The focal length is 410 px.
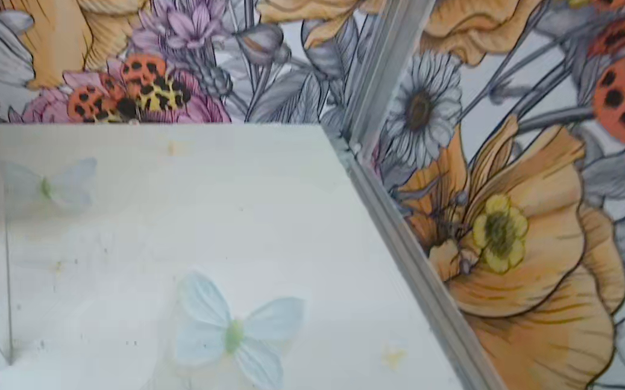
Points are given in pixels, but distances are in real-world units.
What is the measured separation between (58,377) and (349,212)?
1.023ft

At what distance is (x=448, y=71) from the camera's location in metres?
0.482

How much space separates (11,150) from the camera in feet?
1.259

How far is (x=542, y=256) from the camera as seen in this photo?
1.252 ft

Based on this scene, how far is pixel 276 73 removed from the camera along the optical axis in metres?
0.535

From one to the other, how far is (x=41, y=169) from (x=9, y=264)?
4.89 inches

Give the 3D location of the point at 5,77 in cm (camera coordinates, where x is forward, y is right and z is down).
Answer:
(41.1, -35.2, -13.2)

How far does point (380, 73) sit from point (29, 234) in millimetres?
440

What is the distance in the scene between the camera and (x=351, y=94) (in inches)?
23.17

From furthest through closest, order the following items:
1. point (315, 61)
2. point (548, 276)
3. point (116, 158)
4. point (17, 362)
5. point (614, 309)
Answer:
point (315, 61), point (116, 158), point (548, 276), point (614, 309), point (17, 362)

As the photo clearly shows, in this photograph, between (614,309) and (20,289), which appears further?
(614,309)

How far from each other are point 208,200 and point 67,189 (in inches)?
5.70

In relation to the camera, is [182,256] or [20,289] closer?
[20,289]

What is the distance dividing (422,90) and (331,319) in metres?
0.288

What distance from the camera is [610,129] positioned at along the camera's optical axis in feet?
1.120

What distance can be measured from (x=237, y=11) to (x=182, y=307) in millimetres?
321

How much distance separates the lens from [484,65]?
0.440 meters

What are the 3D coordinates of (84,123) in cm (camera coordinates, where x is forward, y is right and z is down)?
(47.9, -29.2, -8.8)

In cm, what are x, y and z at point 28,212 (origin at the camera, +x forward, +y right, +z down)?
(33.1, -26.6, 1.4)

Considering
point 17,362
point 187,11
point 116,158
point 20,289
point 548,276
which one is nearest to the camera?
point 17,362

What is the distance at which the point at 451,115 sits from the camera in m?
0.476

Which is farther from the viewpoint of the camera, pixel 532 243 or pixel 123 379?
pixel 532 243

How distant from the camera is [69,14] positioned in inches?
15.87
